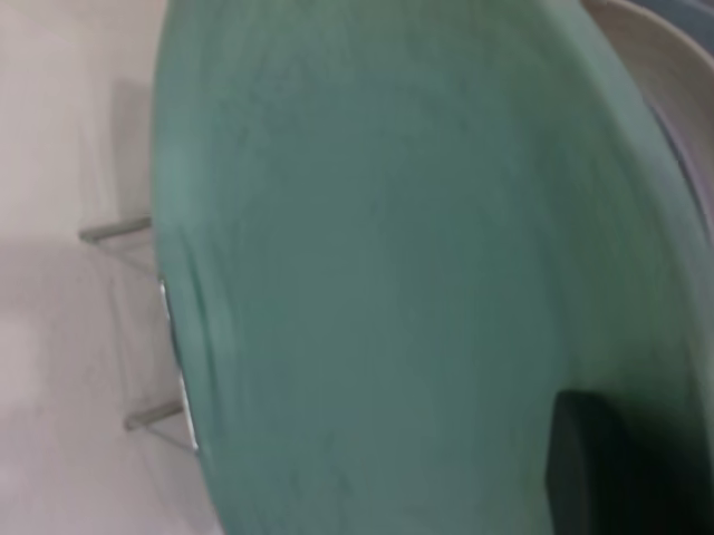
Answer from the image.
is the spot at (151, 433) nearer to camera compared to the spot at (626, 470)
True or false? False
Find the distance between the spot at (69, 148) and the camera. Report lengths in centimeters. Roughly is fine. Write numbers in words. Thirty centimetres
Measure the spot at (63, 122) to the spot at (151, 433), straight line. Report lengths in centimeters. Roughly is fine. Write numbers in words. Fifteen centimetres
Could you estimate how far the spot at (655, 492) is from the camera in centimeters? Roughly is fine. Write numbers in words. Nine centimetres
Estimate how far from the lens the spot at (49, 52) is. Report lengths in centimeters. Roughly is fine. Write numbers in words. Twenty-nine centimetres
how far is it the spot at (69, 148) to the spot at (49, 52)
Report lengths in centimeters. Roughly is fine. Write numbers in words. Four centimetres
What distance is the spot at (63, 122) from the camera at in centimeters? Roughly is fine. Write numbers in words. Thirty centimetres
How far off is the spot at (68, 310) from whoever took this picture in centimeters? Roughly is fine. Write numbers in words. Thirty centimetres
